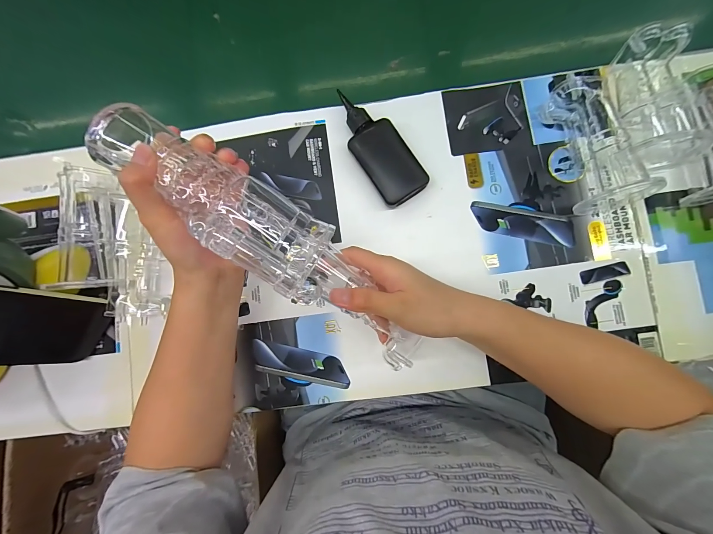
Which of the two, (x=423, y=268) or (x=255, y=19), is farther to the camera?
(x=255, y=19)

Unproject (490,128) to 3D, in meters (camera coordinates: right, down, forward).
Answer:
(0.154, -0.160, 0.345)

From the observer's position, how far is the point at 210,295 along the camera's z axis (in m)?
0.26

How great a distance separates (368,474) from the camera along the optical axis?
257 millimetres

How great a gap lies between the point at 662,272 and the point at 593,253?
0.07 m

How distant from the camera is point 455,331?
0.24m

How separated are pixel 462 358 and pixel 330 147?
0.28 meters

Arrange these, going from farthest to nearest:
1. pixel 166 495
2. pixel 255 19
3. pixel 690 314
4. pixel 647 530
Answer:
pixel 255 19, pixel 690 314, pixel 166 495, pixel 647 530

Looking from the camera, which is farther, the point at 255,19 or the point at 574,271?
the point at 255,19

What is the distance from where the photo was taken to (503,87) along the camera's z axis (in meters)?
0.35

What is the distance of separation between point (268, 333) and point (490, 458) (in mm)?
247

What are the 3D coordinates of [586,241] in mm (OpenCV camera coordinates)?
(254, -28, 331)

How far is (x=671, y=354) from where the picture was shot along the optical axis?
316 millimetres

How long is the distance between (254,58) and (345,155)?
40.9cm

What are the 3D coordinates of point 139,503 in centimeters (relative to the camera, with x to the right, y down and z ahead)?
(-17.2, 18.7, 23.7)

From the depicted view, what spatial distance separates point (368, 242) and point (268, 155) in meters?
0.16

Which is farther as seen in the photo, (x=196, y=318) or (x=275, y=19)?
(x=275, y=19)

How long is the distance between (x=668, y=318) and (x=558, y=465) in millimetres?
196

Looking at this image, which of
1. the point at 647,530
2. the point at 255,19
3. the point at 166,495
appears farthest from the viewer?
the point at 255,19

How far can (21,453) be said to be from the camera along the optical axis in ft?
1.59

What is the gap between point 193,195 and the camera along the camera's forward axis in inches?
8.14

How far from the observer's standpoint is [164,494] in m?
0.24

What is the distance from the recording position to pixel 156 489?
9.71 inches
